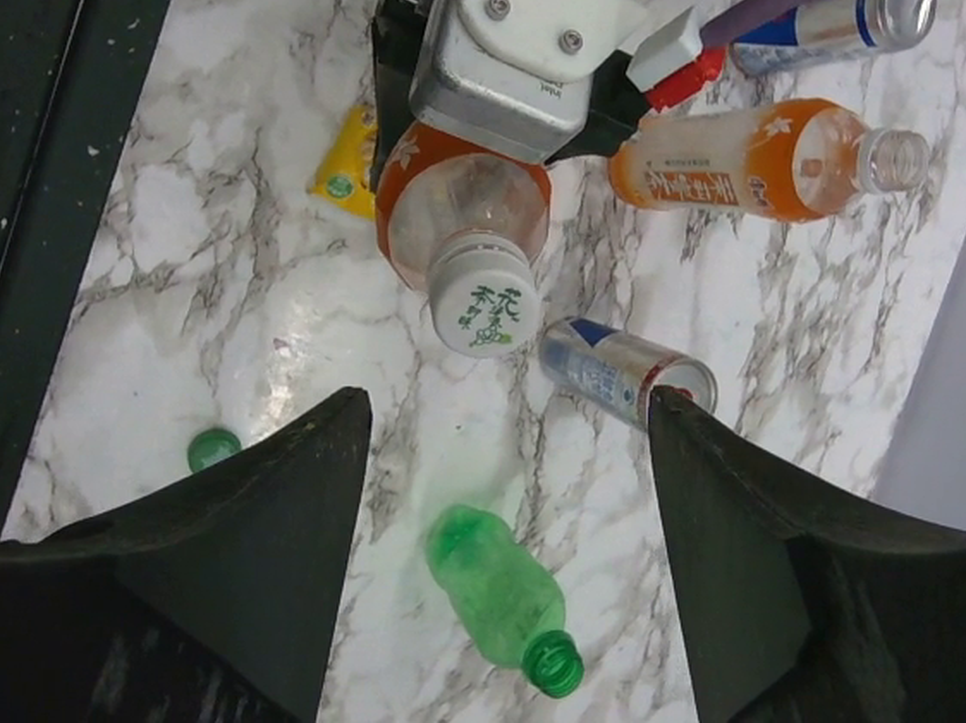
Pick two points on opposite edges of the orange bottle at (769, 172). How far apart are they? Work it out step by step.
Real span ≈ 5.8 cm
Edges: (769, 105), (769, 217)
Span in pixels = 217 − 105 = 112 px
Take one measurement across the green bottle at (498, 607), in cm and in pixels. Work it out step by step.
Real span ≈ 5.7 cm
Edges: (467, 627), (549, 575)
Span in pixels = √((549 − 467)² + (627 − 575)²) = 97 px
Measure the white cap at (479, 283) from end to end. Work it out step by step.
Real span ≈ 3.5 cm
Edges: (467, 235), (497, 354)
Span in pixels = √((497 − 467)² + (354 − 235)²) = 123 px
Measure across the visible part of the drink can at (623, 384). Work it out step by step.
Real span ≈ 4.8 cm
Edges: (613, 413), (641, 339)
Span in pixels = √((641 − 613)² + (413 − 339)²) = 79 px
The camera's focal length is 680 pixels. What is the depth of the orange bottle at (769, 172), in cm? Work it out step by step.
Distance = focal length × real span ÷ span in pixels = 680 × 5.8 ÷ 112 = 35.2 cm
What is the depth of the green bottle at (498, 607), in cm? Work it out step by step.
Distance = focal length × real span ÷ span in pixels = 680 × 5.7 ÷ 97 = 40.0 cm
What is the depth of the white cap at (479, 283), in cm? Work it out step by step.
Distance = focal length × real span ÷ span in pixels = 680 × 3.5 ÷ 123 = 19.3 cm
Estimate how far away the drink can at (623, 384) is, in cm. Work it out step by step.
Distance = focal length × real span ÷ span in pixels = 680 × 4.8 ÷ 79 = 41.3 cm
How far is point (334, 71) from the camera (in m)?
0.398
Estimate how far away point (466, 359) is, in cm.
46.7
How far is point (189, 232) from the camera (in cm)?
38.0
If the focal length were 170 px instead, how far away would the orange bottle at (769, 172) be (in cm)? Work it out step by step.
Distance = focal length × real span ÷ span in pixels = 170 × 5.8 ÷ 112 = 8.8 cm
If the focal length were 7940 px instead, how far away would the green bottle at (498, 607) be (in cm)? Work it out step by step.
Distance = focal length × real span ÷ span in pixels = 7940 × 5.7 ÷ 97 = 466.6 cm
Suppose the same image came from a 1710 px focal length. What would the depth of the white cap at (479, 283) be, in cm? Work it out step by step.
Distance = focal length × real span ÷ span in pixels = 1710 × 3.5 ÷ 123 = 48.7 cm
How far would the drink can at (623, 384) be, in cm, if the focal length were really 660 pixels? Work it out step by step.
Distance = focal length × real span ÷ span in pixels = 660 × 4.8 ÷ 79 = 40.1 cm
